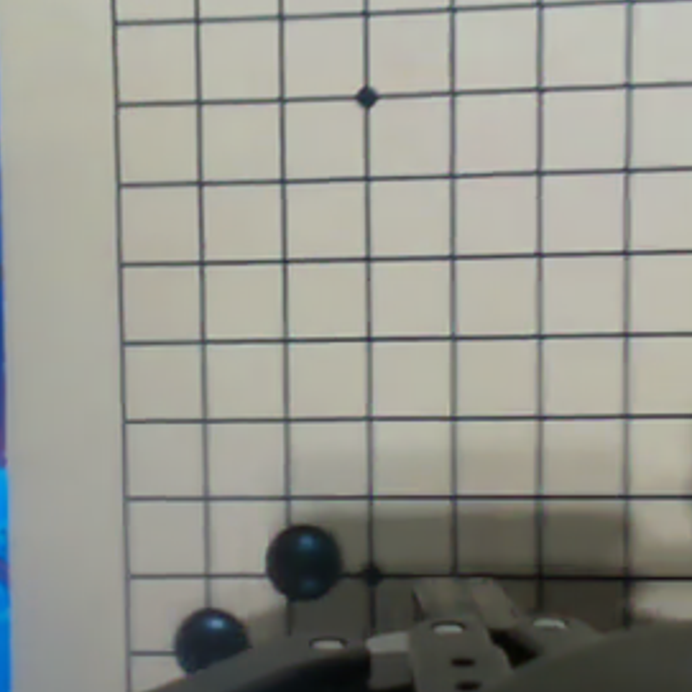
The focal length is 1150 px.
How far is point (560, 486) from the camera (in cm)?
32.6
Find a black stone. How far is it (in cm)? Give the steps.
Pixel: (210, 639)
Endpoints: (174, 651), (242, 622)
Span in pixels = √((242 - 174)² + (651 - 622)²) = 74 px
Actual span ≈ 2.2 cm
Depth = focal length · actual span / span in pixels = 1150 · 2.2 / 74 = 34.2 cm
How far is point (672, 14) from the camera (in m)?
0.315
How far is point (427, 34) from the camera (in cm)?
32.1
